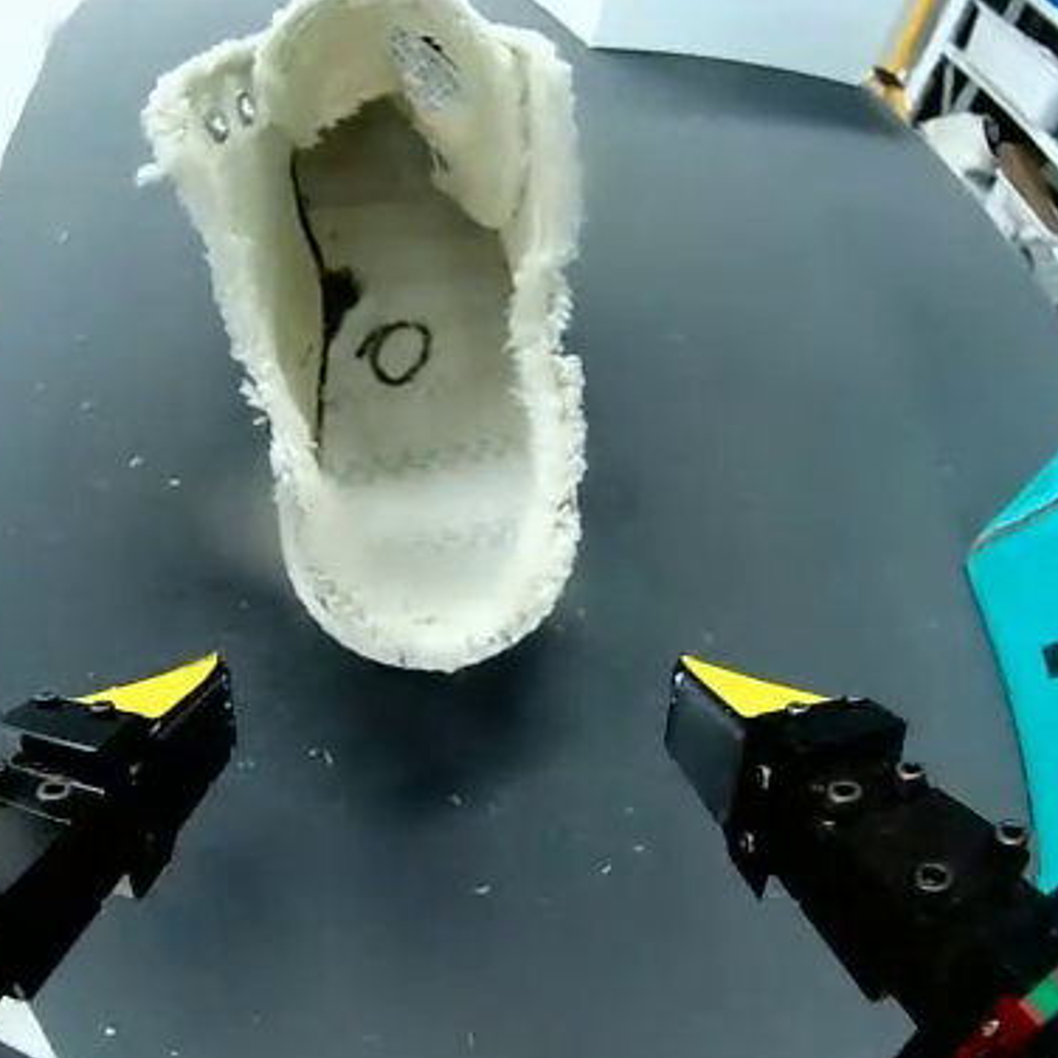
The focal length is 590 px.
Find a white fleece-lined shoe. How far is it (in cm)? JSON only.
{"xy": [431, 398], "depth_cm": 16.4}
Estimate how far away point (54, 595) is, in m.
0.151
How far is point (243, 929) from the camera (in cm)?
11.6
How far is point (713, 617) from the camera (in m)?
0.161
